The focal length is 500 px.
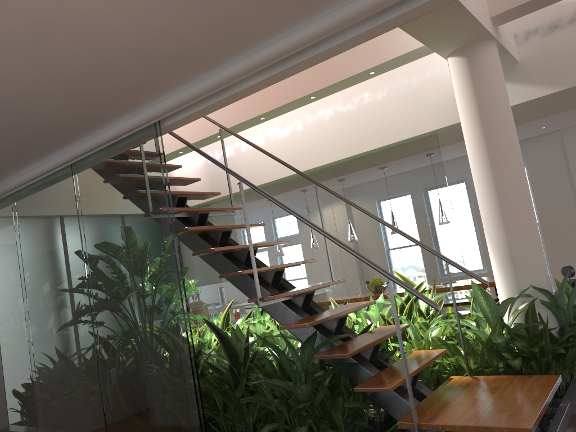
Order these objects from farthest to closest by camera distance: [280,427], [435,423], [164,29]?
[280,427] → [435,423] → [164,29]

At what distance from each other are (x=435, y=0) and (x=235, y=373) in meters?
2.35

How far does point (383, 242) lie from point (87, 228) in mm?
2670

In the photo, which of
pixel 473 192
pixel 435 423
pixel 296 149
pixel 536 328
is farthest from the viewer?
pixel 473 192

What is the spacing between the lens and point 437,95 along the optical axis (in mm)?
4271

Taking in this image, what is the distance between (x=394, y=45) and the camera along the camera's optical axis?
3.69m

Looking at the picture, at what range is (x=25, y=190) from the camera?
385cm

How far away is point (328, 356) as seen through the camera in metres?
2.53

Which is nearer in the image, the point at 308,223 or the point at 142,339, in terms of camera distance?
the point at 308,223

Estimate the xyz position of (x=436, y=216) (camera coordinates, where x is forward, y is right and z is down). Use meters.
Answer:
(4.45, 1.33, 0.01)

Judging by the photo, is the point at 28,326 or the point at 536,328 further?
the point at 28,326

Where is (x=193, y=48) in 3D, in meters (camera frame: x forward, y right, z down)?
(2.21, -0.42, -0.74)

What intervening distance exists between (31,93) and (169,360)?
1.60m

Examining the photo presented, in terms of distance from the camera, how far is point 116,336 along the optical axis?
3184mm

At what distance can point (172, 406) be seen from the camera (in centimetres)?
287

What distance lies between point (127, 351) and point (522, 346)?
7.72 ft

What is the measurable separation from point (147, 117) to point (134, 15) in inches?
39.0

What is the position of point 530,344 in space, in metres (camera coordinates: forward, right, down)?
(2.87, 1.39, 0.74)

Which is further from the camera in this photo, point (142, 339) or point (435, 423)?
point (142, 339)

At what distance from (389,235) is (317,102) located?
1.51 meters

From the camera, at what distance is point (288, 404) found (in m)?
2.65

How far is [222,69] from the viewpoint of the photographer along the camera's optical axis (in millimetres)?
2458

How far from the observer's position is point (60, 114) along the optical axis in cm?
270
